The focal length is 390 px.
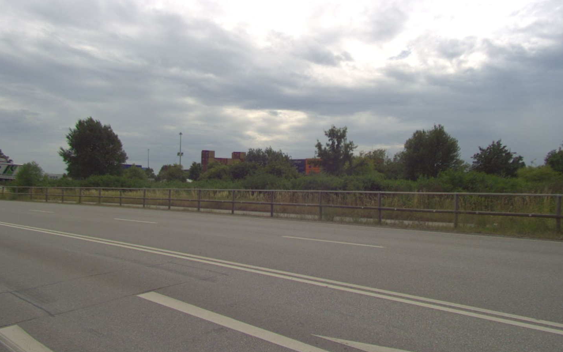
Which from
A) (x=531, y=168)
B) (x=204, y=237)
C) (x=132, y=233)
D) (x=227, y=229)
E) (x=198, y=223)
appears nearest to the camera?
(x=204, y=237)

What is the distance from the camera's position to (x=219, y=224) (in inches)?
542

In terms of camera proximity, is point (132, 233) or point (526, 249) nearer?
point (526, 249)

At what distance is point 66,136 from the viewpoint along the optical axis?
65.4 m

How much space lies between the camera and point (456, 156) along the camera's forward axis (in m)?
57.8

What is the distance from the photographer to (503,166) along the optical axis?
57086mm

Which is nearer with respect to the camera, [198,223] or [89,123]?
[198,223]

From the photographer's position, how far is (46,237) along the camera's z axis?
10.7 meters

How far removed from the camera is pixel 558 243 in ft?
30.4

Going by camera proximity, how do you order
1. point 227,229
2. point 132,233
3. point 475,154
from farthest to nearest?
point 475,154 > point 227,229 > point 132,233

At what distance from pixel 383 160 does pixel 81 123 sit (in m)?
52.2

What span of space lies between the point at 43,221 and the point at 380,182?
17.1 meters

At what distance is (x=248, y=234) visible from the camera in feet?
36.2

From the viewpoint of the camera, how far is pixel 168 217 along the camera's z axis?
17.0m

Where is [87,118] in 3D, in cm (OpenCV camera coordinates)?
(-3454, -990, 6932)

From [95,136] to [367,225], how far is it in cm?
6378

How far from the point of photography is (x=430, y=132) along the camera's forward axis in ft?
189

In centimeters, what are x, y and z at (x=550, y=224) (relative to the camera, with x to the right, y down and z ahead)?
(772, 137, 1149)

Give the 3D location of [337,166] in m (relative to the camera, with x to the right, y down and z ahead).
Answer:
(6.33, -1.05, 44.38)

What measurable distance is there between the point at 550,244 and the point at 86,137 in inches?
2714

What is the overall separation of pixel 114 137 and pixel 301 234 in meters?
66.0

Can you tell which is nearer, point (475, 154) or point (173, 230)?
point (173, 230)

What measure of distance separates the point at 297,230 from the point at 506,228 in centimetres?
650
